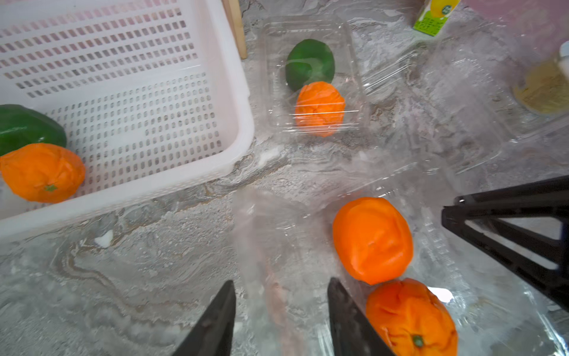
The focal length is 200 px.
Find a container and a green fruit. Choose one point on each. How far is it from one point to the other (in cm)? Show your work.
Container: at (283, 31), depth ≈ 37.3 cm
Green fruit: at (309, 67), depth ≈ 27.2 cm
Offset across the image ≈ 11.9 cm
Depth offset = 37.3 - 27.2 = 10.1 cm
Distance = √(offset across the image² + depth offset²) = √(11.9² + 10.1²) = 15.6 cm
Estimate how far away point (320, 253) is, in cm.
24.2
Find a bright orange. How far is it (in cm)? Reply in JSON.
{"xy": [48, 178], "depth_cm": 21.9}
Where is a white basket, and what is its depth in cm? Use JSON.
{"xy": [131, 71], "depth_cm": 31.1}
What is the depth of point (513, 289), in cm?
22.9
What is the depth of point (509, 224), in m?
0.158
